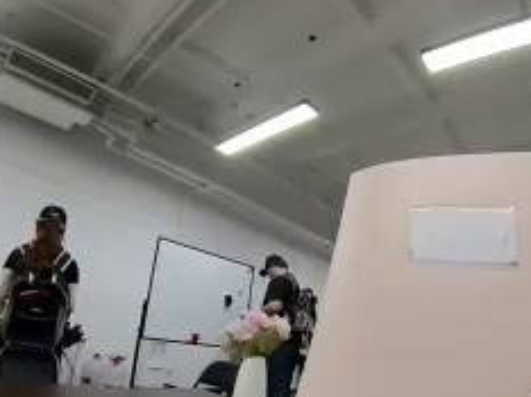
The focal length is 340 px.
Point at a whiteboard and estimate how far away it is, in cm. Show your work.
Location: (189, 286)
Opposite edges: (194, 331), (206, 253)
Span in the image = sqrt((206 - 194)^2 + (331 - 253)^2) = 79 px
Actual span: about 76.3 cm
Distance from the camera = focal length * actual span / span in the image = 340 * 76.3 / 79 = 328.4 cm
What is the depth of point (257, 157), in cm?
521.0
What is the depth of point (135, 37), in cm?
288.6
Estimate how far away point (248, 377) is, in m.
0.73
